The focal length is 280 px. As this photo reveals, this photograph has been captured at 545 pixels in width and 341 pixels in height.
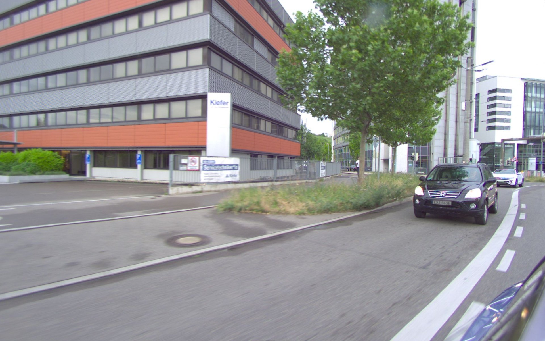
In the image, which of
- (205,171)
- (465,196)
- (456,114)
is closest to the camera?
(465,196)

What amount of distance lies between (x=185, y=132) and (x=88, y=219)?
53.4 ft

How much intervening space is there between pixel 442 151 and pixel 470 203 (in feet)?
160

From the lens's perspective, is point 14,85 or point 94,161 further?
point 14,85

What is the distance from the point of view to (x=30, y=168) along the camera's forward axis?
87.1 ft

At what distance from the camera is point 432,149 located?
5005 cm

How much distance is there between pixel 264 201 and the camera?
30.1 feet

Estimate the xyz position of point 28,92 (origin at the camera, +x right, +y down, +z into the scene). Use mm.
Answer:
(-27222, -8159, 31891)

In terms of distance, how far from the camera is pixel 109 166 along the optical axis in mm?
27525

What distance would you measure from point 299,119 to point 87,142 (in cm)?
2700

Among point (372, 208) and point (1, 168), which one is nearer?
point (372, 208)

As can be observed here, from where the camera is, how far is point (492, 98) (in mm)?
69737

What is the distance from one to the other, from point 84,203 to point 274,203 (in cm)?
612

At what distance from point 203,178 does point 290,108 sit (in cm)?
522

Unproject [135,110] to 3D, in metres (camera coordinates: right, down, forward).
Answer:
(-12.20, -4.97, 25.78)

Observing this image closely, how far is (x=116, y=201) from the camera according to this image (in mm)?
9622

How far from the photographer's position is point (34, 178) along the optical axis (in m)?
25.1

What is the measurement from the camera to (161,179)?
2458 centimetres

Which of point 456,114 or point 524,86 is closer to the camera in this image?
point 456,114

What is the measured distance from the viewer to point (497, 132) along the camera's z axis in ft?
222

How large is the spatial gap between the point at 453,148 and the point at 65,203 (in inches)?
2257

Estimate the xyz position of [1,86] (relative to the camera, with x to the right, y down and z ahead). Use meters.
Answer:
(-33.81, -9.83, 35.63)

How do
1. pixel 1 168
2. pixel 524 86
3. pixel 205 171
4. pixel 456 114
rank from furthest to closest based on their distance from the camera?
pixel 524 86 → pixel 456 114 → pixel 1 168 → pixel 205 171
